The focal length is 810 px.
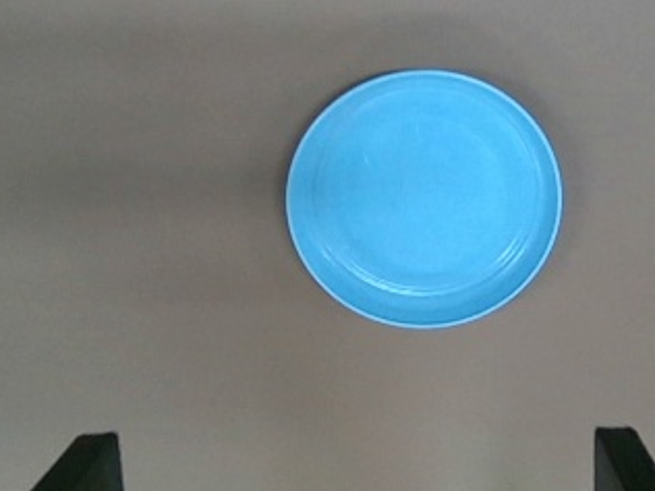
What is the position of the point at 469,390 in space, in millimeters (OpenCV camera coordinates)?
(116, 117, 662)

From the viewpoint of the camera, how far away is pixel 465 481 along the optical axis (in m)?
0.70

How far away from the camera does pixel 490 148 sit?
576 millimetres

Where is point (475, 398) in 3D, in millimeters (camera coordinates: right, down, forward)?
(122, 124, 664)

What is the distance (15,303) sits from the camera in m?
0.67

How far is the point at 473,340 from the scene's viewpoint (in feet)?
2.11

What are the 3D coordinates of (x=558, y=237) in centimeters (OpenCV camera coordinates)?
(17.7, -0.6, 60.3)

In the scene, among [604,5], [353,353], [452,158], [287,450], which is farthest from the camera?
[287,450]

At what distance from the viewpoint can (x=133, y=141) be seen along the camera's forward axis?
23.75 inches

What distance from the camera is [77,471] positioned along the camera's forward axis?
0.14 meters

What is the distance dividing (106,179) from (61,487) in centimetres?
50.2

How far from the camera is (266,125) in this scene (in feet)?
1.93

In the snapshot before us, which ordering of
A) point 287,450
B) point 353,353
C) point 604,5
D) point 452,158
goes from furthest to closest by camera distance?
point 287,450 → point 353,353 → point 452,158 → point 604,5

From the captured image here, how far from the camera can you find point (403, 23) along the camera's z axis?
551mm

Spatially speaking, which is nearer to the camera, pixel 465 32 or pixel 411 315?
pixel 465 32

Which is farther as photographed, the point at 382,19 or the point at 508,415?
the point at 508,415

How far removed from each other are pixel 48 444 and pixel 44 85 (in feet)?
1.01

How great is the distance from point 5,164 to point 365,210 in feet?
0.89

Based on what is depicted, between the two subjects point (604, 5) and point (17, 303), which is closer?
point (604, 5)

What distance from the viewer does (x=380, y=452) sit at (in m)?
0.69

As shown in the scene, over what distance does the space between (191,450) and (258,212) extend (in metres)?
0.22

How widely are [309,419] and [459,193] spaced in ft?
0.76

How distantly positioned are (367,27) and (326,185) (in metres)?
0.12
